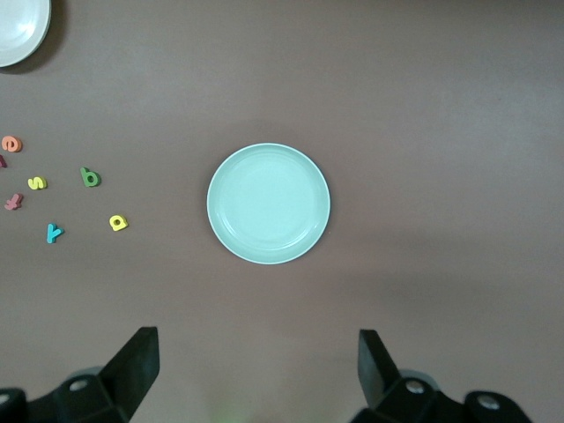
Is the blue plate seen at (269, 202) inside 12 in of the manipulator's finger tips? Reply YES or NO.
NO
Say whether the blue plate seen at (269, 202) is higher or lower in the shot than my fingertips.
higher
